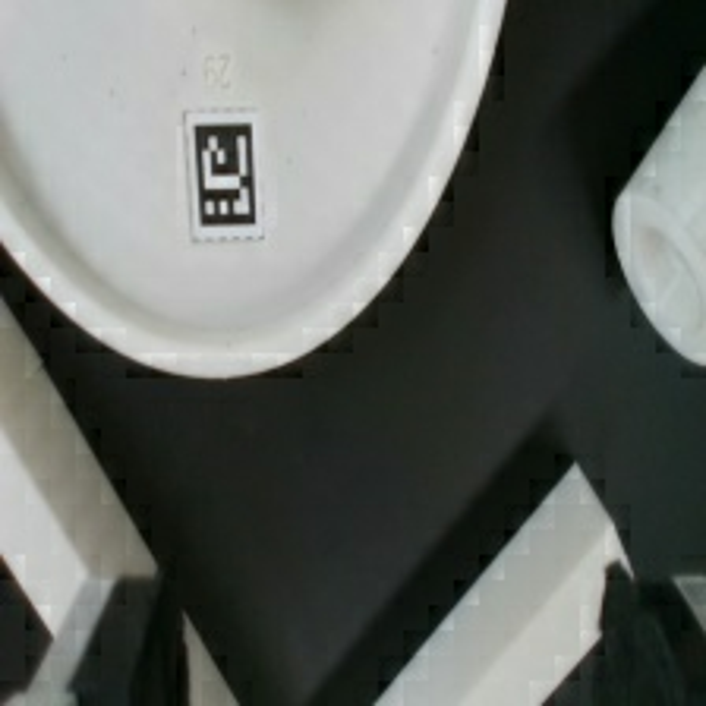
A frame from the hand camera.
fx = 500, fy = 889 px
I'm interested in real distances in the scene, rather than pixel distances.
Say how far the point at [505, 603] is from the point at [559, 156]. 0.096 m
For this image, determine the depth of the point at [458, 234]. 0.186 m
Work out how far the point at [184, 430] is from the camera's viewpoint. 0.194 m
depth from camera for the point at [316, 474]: 0.199 m
